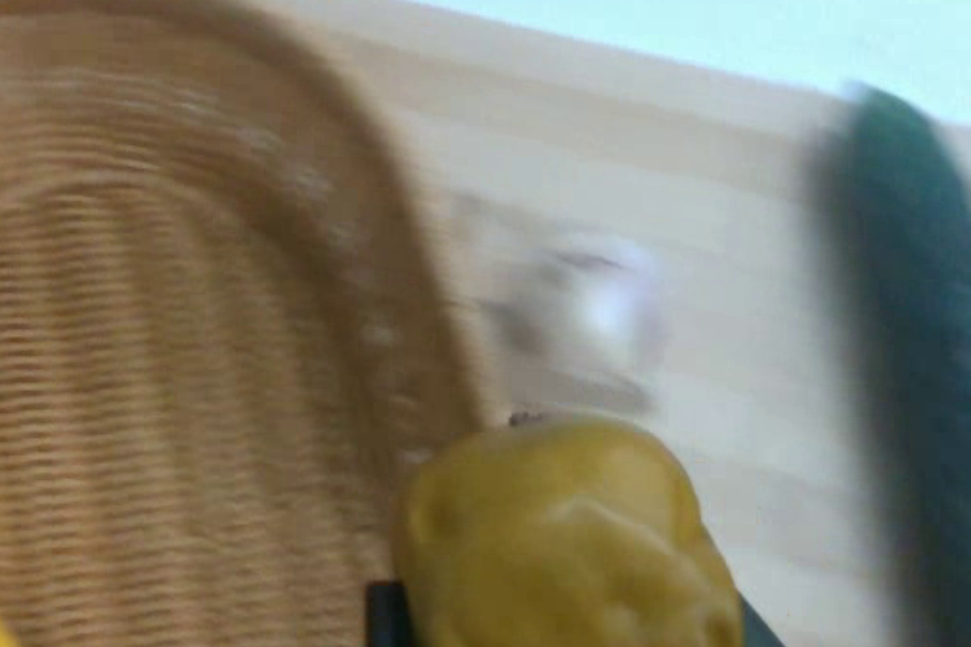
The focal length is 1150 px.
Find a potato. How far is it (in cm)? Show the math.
Position in the image: (575, 605)
Endpoints: (417, 634), (740, 609)
Size in pixels = √((740 - 417)² + (634 - 609)²) = 324 px
Physical size ≈ 4.4 cm
Distance from the camera = focal length × physical size / size in pixels = 1150 × 4.4 / 324 = 15.6 cm
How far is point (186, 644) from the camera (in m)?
0.374
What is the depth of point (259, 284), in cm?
40.3
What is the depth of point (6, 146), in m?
0.413
